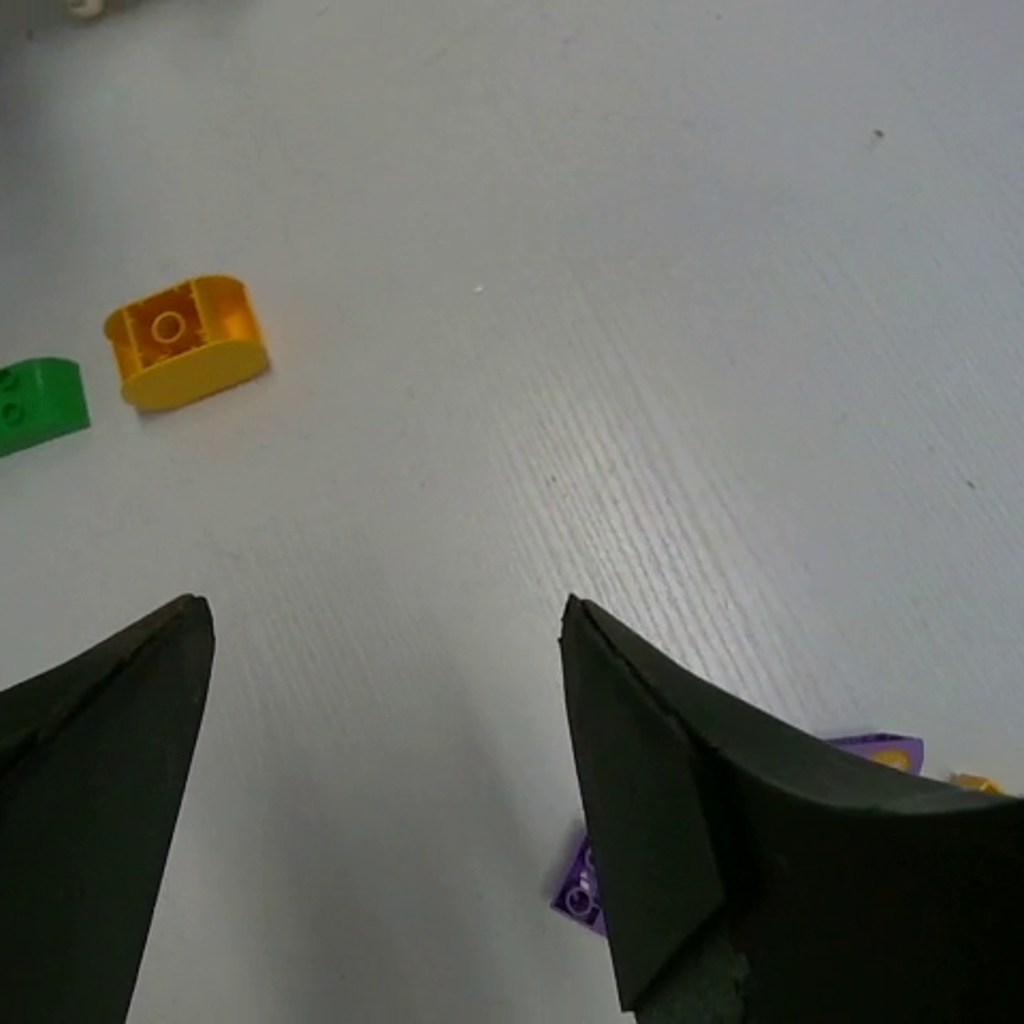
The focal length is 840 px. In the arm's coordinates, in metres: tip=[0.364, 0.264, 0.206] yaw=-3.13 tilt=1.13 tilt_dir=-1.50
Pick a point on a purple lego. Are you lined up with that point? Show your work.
Purple lego: at (579, 894)
Spot straight below the gripper: (464, 677)
Error right in the picture ≈ 0.042 m
Error up in the picture ≈ -0.077 m
Picture right, in the arm's axes = (cos(yaw), sin(yaw)) = (cos(-3.13), sin(-3.13)) = (-1.000, -0.012)
Picture up, in the arm's axes = (-sin(yaw), cos(yaw)) = (0.012, -1.000)
Move = error right * picture right + error up * picture up = 0.042 * (-1.000, -0.012) + (-0.077) * (0.012, -1.000) = (-0.043, 0.076) m
New position = tip + move = (0.364, 0.264) + (-0.043, 0.076) = (0.321, 0.340) m
Length of the move = sqrt((-0.043)^2 + 0.076^2) = 0.087 m
Lined up (within 0.02 m)? 0.087 >= 0.02, so no
